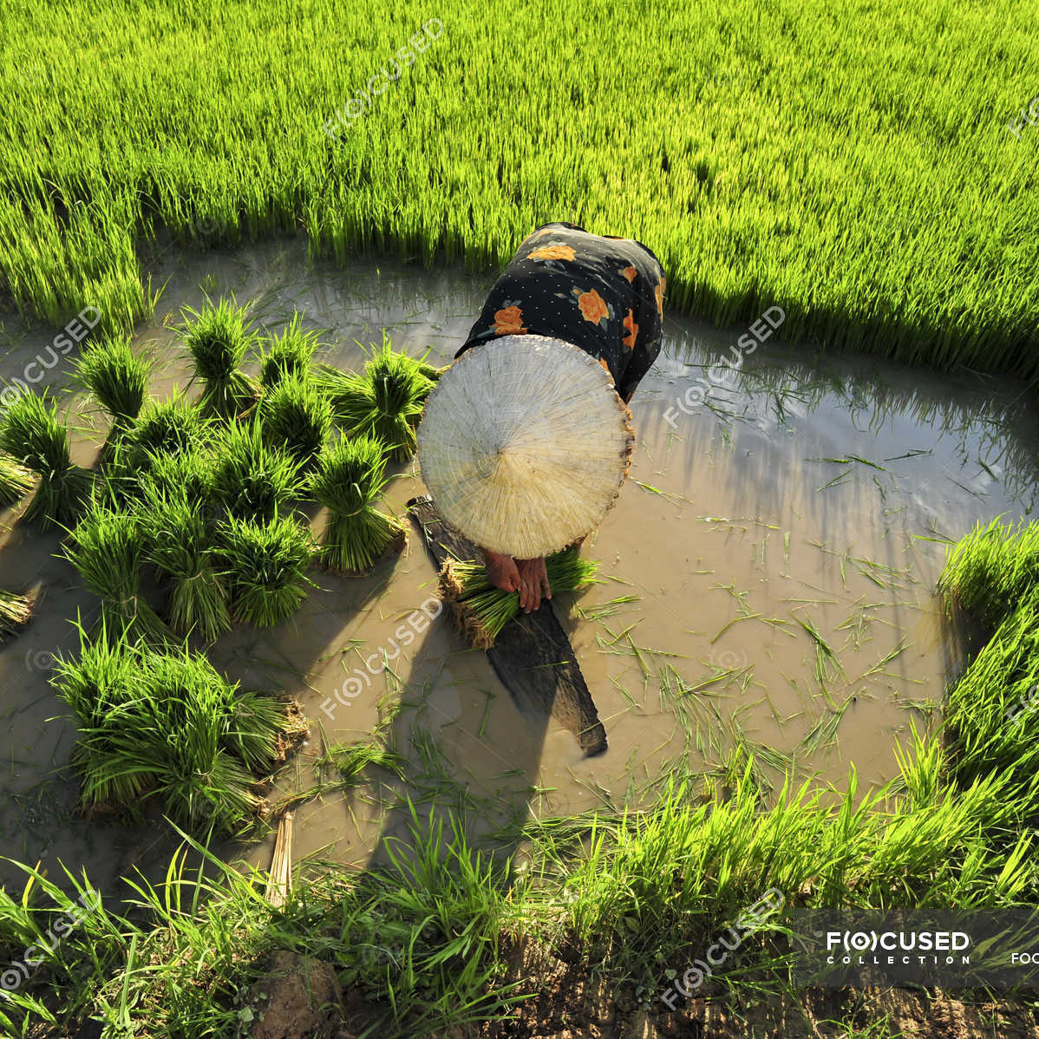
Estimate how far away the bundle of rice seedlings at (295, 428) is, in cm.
292.6
